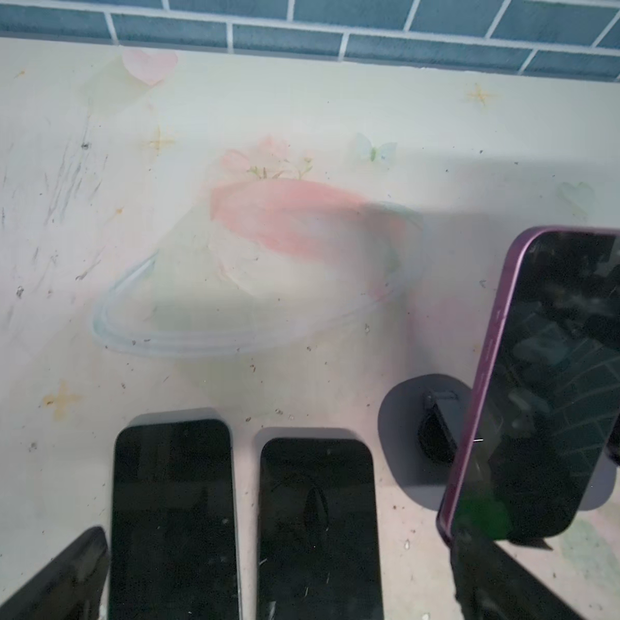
Horizontally in the photo, is the path from the purple-edged phone located at (585, 282) to the dark phone located at (174, 573) to the right or to the left? -> left
As seen in the frame, should the purple-edged phone located at (585, 282) be carried up or down to reach the dark phone located at (174, 573)? -> down
Would advancing the gripper 5.4 inches along its pointing direction carry the fingertips beyond the point level with the dark phone located at (174, 573)? Return a boolean. -> True
